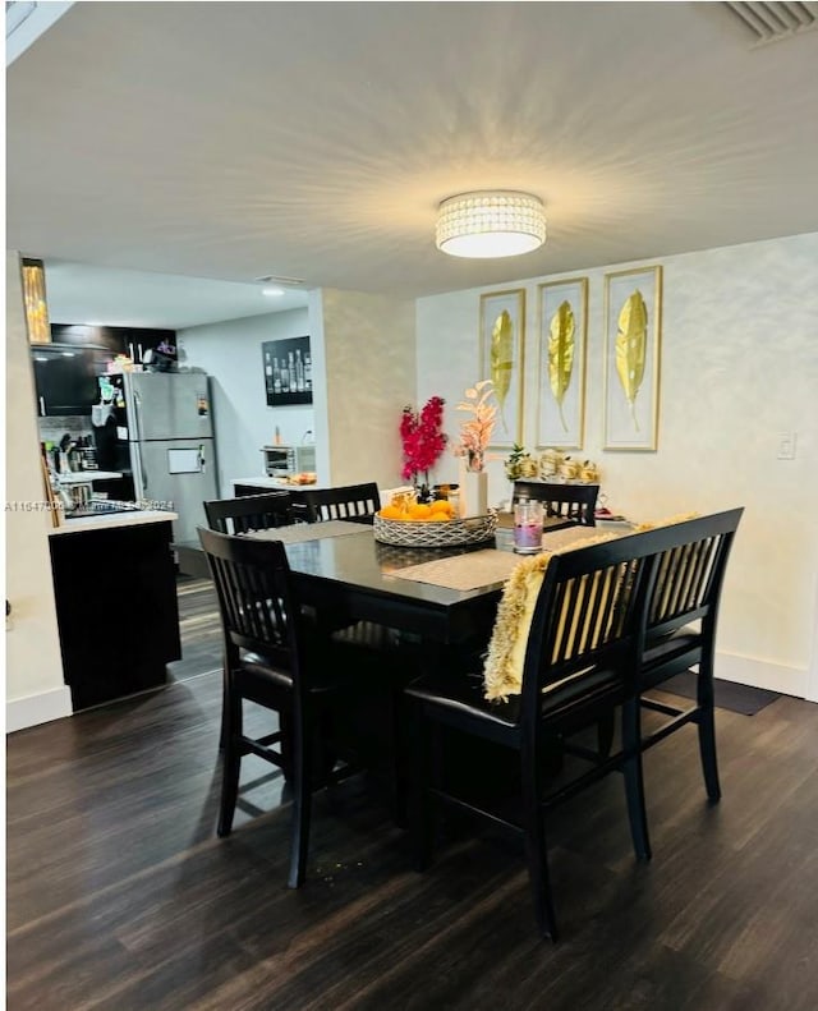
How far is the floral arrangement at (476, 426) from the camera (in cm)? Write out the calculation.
Opposite edges: (478, 381), (475, 472)
Real size ≈ 32.8 cm
Apparent size = √((478 − 475)² + (472 − 381)²) = 91 px
Focal length ≈ 710 px
Distance = focal length × real size / apparent size = 710 × 32.8 / 91 = 255.9 cm
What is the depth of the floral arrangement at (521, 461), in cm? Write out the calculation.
Opposite edges: (516, 444), (516, 480)
Real size ≈ 21.2 cm
Apparent size = 480 − 444 = 36 px
Distance = focal length × real size / apparent size = 710 × 21.2 / 36 = 418.1 cm
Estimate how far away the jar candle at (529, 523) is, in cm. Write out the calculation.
Opposite edges: (528, 499), (528, 554)
Real size ≈ 18.9 cm
Apparent size = 554 − 499 = 55 px
Distance = focal length × real size / apparent size = 710 × 18.9 / 55 = 244.0 cm
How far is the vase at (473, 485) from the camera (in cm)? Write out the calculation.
Opposite edges: (465, 459), (465, 518)
Real size ≈ 21.4 cm
Apparent size = 518 − 459 = 59 px
Distance = focal length × real size / apparent size = 710 × 21.4 / 59 = 257.5 cm
